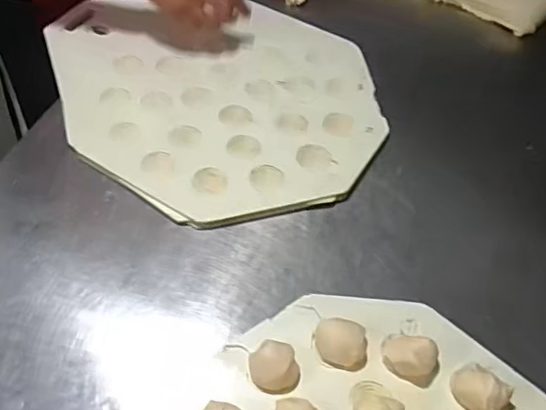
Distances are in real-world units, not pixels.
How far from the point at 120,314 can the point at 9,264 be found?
147 mm

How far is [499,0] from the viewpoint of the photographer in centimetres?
96.6

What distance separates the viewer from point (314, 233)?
0.66 m

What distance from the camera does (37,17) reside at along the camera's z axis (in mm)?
857

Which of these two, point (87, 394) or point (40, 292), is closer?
point (87, 394)

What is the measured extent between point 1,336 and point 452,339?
0.46 metres

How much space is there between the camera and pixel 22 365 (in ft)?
1.73

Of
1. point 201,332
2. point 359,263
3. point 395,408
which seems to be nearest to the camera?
point 395,408

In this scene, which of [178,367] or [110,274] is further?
[110,274]

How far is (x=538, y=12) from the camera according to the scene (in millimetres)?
947

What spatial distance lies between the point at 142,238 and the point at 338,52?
0.41 m

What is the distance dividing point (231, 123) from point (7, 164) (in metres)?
0.29

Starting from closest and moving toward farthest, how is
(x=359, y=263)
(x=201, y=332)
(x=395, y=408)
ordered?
1. (x=395, y=408)
2. (x=201, y=332)
3. (x=359, y=263)

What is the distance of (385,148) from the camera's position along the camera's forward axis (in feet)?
2.42

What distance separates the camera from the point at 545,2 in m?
0.96

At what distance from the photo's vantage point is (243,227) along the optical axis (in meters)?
0.65

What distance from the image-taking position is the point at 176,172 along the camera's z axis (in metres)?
0.67

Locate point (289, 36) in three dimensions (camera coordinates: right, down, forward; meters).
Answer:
(0.024, -0.257, 0.845)

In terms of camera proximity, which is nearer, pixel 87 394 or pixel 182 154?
pixel 87 394

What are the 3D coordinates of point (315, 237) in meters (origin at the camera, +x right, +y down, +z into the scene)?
(0.048, 0.039, 0.654)

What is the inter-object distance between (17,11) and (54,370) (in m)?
0.61

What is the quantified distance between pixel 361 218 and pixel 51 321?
37.7cm

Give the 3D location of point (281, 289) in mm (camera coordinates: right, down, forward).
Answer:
(8, 94, 614)
